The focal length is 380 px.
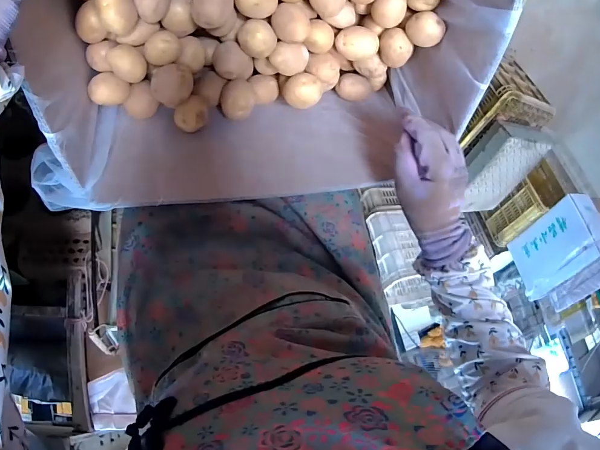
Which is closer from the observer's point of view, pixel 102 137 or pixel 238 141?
pixel 102 137

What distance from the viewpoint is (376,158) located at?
452mm

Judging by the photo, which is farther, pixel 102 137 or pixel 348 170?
pixel 348 170

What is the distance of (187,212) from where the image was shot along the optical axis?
1.524 feet

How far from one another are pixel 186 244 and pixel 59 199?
0.552 ft

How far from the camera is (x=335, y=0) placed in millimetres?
351

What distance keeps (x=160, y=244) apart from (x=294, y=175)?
199mm

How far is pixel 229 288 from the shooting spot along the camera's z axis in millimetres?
389

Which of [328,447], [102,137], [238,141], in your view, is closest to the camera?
[328,447]

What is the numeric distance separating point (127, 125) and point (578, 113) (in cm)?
253.3

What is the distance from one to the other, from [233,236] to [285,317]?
0.566ft

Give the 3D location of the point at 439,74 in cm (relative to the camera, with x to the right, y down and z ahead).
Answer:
(17.3, -18.1, 41.0)

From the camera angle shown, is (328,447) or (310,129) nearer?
(328,447)

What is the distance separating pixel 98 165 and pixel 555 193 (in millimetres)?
2016

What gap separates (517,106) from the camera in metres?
1.049

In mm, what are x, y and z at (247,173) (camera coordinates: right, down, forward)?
(-58, -56, 409)

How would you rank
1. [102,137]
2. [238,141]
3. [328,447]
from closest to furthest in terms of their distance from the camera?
[328,447] < [102,137] < [238,141]

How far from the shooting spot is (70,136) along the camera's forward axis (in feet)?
0.987

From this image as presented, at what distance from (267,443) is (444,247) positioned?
283 millimetres

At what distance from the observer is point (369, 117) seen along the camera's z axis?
0.488 meters

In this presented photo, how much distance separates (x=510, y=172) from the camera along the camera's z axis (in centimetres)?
121.0

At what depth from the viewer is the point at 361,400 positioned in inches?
8.03

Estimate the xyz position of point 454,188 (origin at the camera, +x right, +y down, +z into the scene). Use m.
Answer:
(0.155, -0.035, 0.354)
